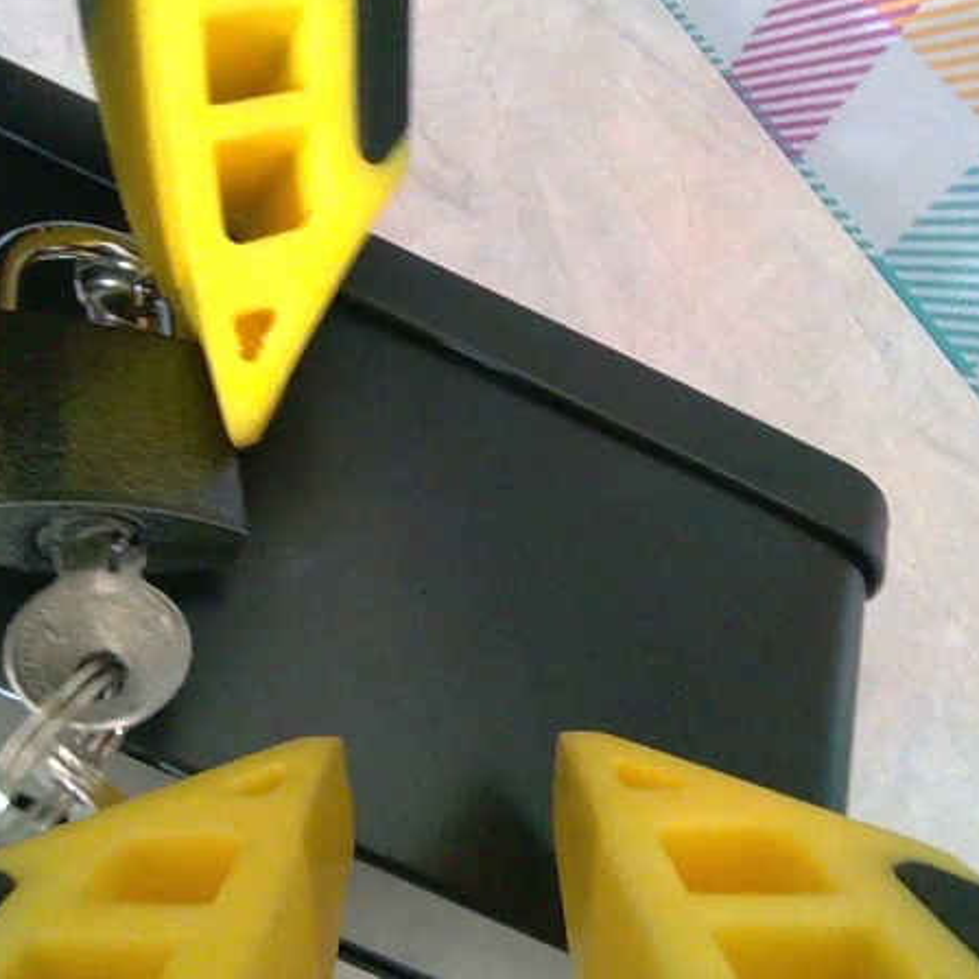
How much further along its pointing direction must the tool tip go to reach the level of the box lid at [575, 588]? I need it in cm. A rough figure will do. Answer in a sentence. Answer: The box lid at [575, 588] lies ahead of the gripper tips, along the gripper axis, by 3 cm.
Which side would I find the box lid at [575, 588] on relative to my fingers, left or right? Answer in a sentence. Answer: Relative to my fingers, the box lid at [575, 588] is on my right.
